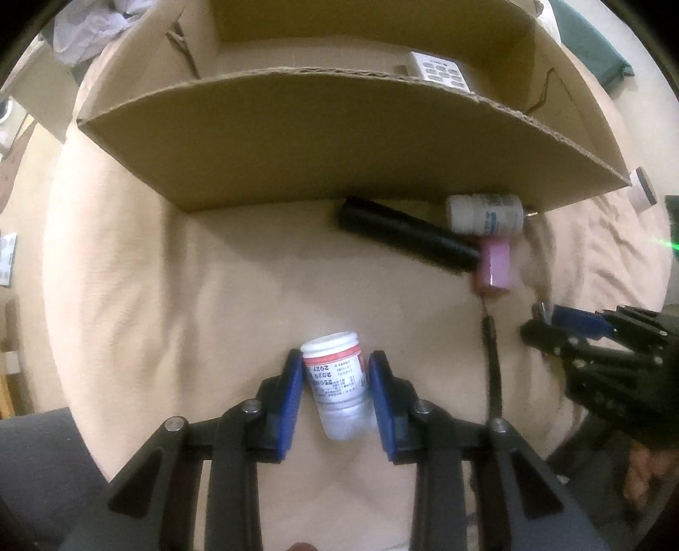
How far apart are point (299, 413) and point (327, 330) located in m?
0.048

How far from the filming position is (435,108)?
0.199 ft

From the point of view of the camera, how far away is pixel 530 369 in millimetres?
148

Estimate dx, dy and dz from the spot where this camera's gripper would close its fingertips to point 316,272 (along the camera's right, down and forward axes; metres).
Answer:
(-0.010, -0.043, 0.007)

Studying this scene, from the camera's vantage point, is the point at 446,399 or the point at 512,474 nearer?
the point at 512,474

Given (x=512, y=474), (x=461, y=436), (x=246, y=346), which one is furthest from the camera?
(x=246, y=346)

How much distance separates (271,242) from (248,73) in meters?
0.097

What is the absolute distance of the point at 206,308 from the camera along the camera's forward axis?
128 millimetres

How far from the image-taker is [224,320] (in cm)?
12.9

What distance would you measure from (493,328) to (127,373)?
0.236 meters

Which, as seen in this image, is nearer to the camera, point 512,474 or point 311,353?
point 512,474

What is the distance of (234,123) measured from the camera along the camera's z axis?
64 mm

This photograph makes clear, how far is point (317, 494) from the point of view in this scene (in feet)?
0.400

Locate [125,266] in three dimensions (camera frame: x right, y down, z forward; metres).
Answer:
(-0.132, -0.014, 0.124)

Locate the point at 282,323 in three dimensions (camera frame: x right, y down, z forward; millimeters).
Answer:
(-28, 18, 133)

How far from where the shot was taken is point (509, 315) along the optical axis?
0.151 meters

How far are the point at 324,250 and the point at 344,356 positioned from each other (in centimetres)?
5.9

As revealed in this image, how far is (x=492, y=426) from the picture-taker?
2.51 inches

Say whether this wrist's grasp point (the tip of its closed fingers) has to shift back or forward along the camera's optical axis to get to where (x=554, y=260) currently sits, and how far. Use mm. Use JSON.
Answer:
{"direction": "forward", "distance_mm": 31}

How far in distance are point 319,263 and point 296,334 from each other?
3.9 cm

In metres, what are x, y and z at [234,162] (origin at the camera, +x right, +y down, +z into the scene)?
(-0.040, -0.049, 0.088)

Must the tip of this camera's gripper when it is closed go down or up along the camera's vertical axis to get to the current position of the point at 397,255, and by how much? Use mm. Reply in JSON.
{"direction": "up", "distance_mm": 53}

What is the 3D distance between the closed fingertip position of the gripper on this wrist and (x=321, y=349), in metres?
0.023

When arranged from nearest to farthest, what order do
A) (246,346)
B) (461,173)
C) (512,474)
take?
(512,474)
(461,173)
(246,346)

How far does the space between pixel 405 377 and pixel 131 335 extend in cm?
16.4

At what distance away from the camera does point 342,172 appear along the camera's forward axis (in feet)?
0.355
